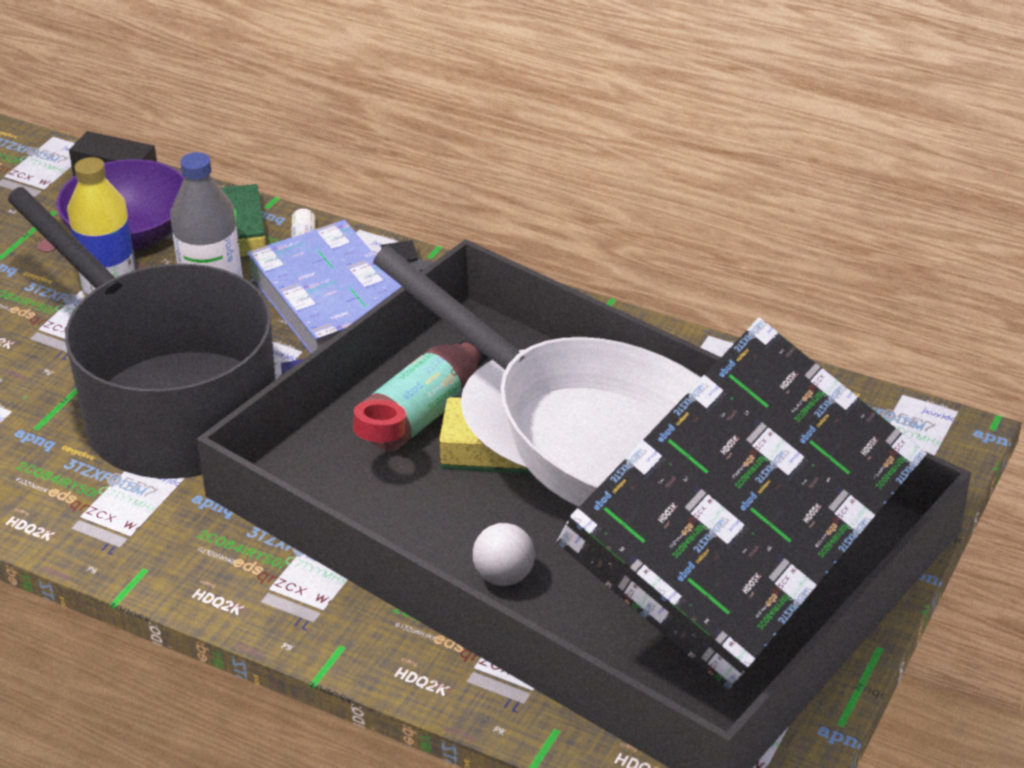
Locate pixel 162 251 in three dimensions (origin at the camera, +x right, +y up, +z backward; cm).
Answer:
(-39.0, 14.8, -229.2)

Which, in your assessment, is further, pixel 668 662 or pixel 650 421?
pixel 650 421

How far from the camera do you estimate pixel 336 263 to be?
2.217 m

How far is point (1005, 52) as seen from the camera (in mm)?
2224

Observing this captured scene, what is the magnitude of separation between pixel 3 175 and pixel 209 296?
0.451 meters

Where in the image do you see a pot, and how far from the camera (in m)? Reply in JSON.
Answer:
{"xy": [158, 351], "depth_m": 2.141}

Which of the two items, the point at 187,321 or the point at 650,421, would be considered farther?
the point at 187,321

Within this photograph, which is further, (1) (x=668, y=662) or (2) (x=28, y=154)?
(2) (x=28, y=154)

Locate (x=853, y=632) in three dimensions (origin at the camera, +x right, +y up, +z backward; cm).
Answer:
(29.8, -21.7, -179.7)

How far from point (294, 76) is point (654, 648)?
47.16 inches

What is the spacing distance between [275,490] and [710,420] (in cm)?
41.2

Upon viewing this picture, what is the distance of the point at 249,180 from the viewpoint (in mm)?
2904

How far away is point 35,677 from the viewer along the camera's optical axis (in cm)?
288.9

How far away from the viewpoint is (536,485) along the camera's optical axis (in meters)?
1.988

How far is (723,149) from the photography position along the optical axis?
8.135ft

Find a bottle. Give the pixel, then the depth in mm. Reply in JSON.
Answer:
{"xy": [429, 386], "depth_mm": 2023}

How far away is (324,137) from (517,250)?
1.009ft

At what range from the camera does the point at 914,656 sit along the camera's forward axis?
2.838 m

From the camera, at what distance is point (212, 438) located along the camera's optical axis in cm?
194.7
